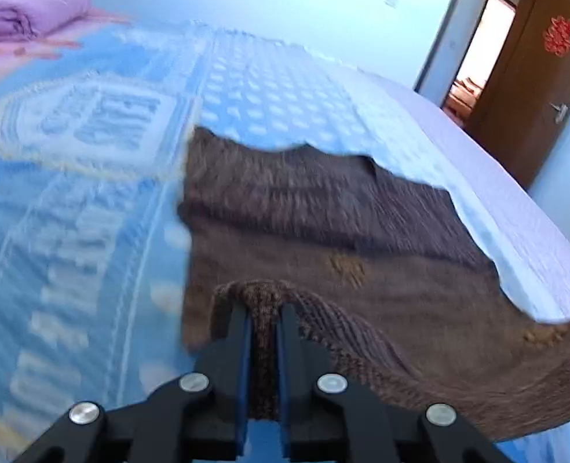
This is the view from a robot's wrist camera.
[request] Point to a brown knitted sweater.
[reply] x=331, y=223
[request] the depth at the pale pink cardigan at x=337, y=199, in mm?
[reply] not in the image
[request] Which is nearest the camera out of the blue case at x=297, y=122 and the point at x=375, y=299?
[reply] not in frame
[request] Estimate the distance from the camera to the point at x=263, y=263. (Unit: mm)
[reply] approximately 330 millimetres
